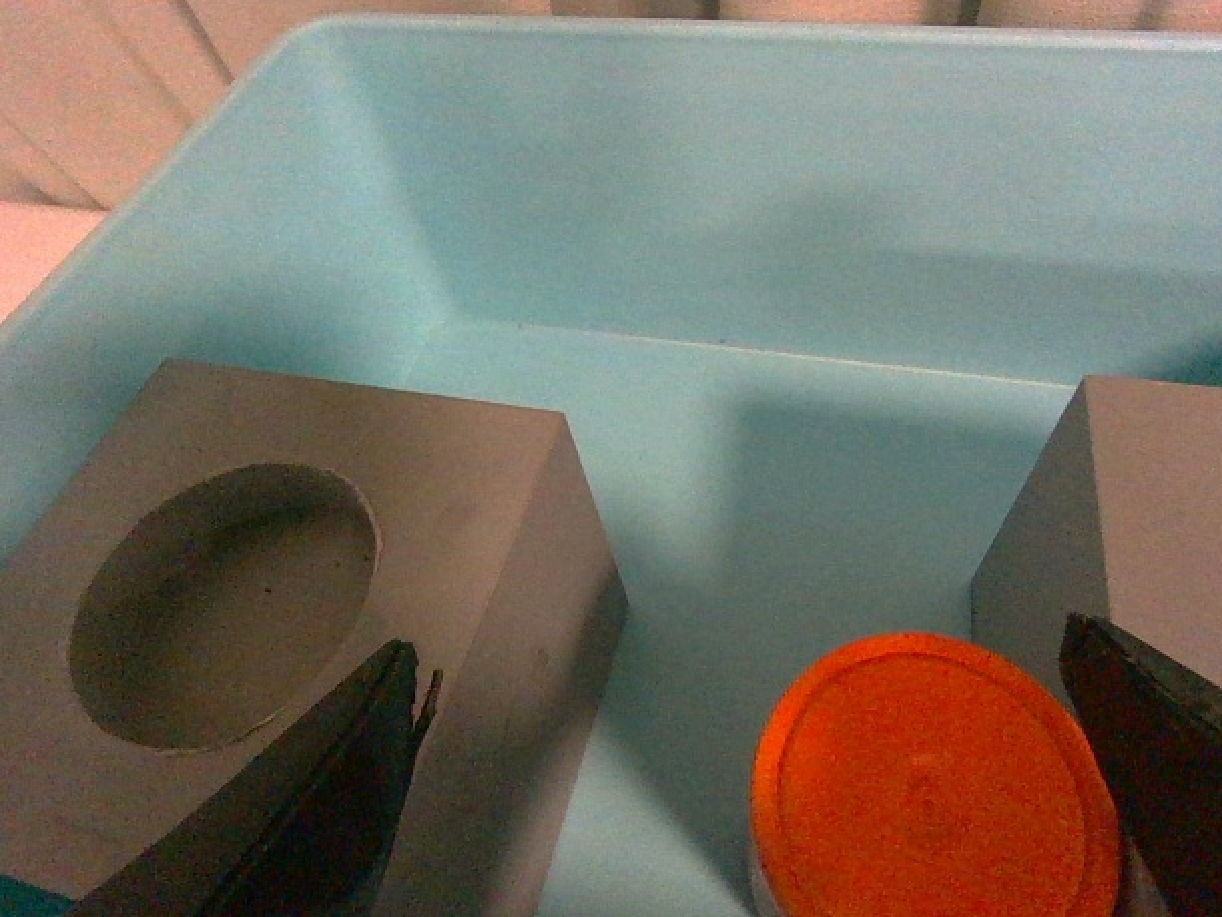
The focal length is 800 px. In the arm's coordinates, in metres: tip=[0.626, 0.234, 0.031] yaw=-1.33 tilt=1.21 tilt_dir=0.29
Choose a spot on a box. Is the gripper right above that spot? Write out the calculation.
Box: pixel (265, 526)
Going straight down, the gripper lands at: (725, 851)
Error right in the image ~ -0.085 m
Error up in the image ~ 0.040 m
Image right, in the arm's axes = (cos(yaw), sin(yaw)) = (cos(-1.33), sin(-1.33)) = (0.238, -0.971)
Image up, in the arm's axes = (-sin(yaw), cos(yaw)) = (0.971, 0.238)
Move = error right * image right + error up * image up = -0.085 * (0.238, -0.971) + 0.040 * (0.971, 0.238) = (0.019, 0.092) m
Target = tip + move = (0.626, 0.234) + (0.019, 0.092) = (0.645, 0.326) m
Length of the move = sqrt(0.019**2 + 0.092**2) = 0.094 m
Lined up (within 0.02 m)? 0.094 >= 0.02, so no
